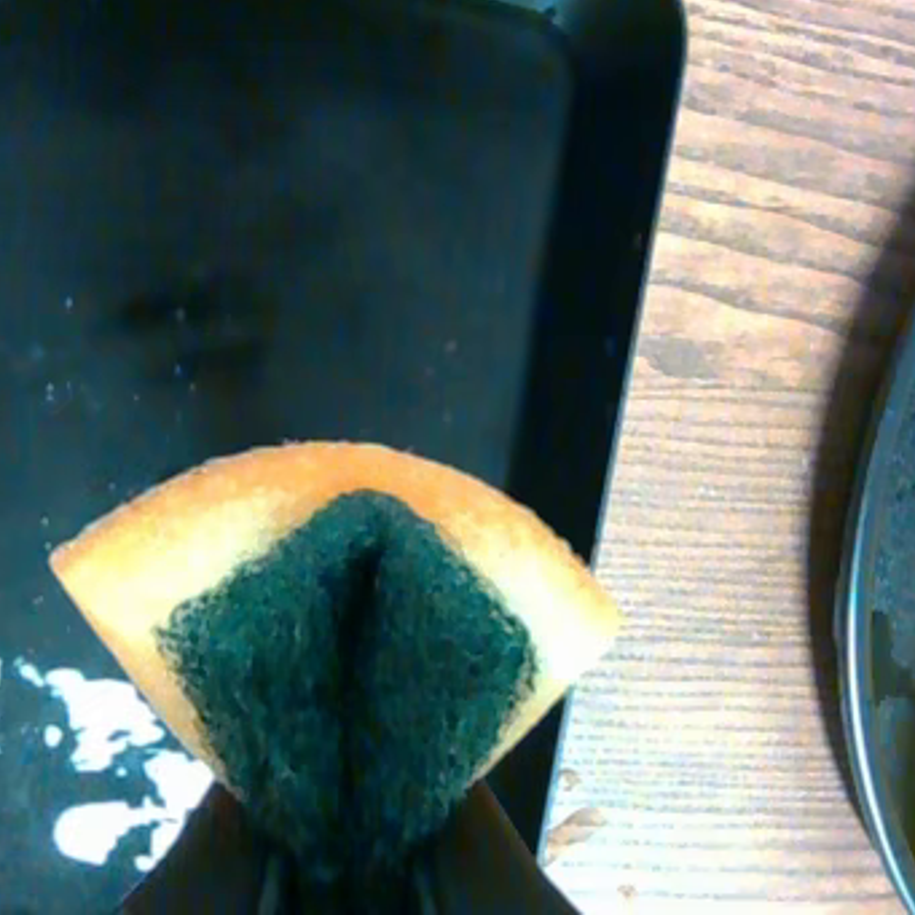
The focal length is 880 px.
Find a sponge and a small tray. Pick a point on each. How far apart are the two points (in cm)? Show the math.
Sponge: pixel (347, 615), depth ≈ 7.4 cm
Small tray: pixel (151, 207), depth ≈ 20.8 cm
Gap in the image plane ≈ 8.4 cm
Depth gap = 20.8 - 7.4 = 13.4 cm
Straight-line distance = √(gap in the image plane² + depth gap²) = √(8.4² + 13.4²) = 15.8 cm
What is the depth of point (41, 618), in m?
0.213
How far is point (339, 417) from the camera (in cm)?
22.1
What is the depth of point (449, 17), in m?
0.215
